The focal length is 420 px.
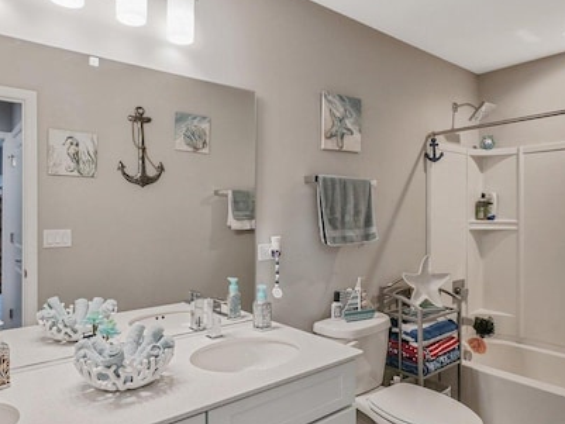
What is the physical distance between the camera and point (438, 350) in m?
2.32

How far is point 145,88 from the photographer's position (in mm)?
1601

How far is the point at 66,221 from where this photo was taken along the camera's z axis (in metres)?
1.39

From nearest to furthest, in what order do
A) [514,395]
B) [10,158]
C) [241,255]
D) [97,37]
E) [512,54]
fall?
1. [10,158]
2. [97,37]
3. [241,255]
4. [514,395]
5. [512,54]

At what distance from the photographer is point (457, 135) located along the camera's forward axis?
3225 millimetres

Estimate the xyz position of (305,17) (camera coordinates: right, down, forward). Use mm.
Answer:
(113, -1000, 2198)

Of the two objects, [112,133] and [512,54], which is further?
[512,54]

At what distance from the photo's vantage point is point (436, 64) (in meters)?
3.02

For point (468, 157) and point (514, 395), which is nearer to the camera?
point (514, 395)

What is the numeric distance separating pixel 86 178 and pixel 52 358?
0.60 metres

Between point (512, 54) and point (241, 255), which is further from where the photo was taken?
point (512, 54)

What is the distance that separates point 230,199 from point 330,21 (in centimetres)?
120

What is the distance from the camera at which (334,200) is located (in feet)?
7.27

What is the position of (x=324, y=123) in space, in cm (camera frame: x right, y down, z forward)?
(22, -47, 226)

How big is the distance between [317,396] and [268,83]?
142 centimetres

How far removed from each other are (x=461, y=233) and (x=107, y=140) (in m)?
2.66

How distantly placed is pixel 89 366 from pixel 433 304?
1.98 m

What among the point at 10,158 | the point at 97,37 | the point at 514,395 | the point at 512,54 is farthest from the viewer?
the point at 512,54

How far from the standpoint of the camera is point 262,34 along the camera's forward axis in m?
2.02

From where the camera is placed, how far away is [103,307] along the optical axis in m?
1.40

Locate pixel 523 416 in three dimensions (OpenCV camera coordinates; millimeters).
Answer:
(1353, 1154, 2341)

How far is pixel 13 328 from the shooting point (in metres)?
1.30

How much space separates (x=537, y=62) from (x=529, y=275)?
1.53 meters
